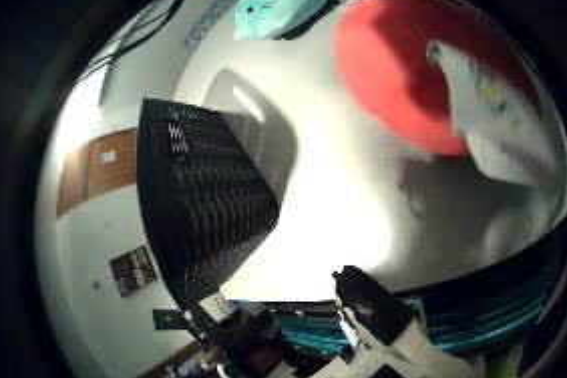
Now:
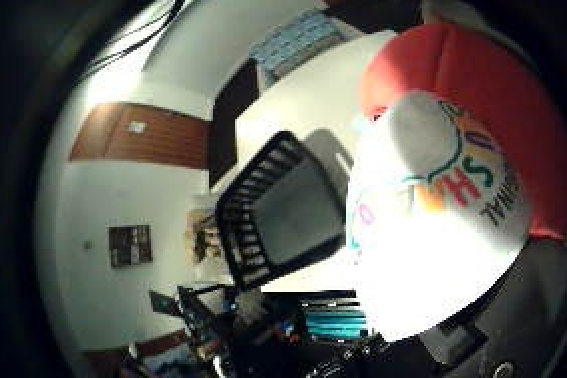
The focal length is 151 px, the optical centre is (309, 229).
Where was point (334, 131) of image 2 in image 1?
[231, 67]
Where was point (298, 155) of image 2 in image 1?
[194, 120]
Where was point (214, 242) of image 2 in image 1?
hidden
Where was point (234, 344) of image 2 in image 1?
[232, 351]
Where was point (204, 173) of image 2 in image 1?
hidden
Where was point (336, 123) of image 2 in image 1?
[233, 57]
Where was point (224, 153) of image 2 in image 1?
hidden
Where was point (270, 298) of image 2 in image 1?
hidden
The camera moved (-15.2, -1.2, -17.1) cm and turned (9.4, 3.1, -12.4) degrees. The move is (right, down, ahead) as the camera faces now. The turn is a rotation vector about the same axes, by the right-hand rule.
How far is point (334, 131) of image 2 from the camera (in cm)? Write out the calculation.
Match in image 1: (231, 67)
Lens distortion: too large to triangulate
Depth ≈ 36.5 cm
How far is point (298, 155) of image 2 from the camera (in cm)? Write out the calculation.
Match in image 1: (194, 120)
Lens distortion: too large to triangulate
Depth ≈ 39.4 cm
